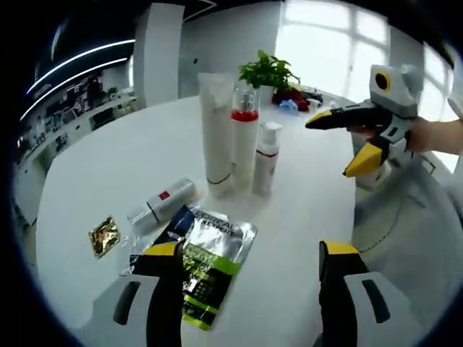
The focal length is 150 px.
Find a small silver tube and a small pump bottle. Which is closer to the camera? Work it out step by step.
Small silver tube: pixel (162, 203), depth ≈ 19.5 cm
Small pump bottle: pixel (265, 159), depth ≈ 21.5 cm
Comparison: 19.5 < 21.5
Answer: small silver tube
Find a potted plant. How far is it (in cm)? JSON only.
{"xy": [268, 72], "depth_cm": 74.6}
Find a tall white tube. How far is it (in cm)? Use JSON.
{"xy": [216, 134], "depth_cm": 18.5}
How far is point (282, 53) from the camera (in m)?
1.652
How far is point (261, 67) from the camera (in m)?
0.804
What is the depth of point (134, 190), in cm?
24.0
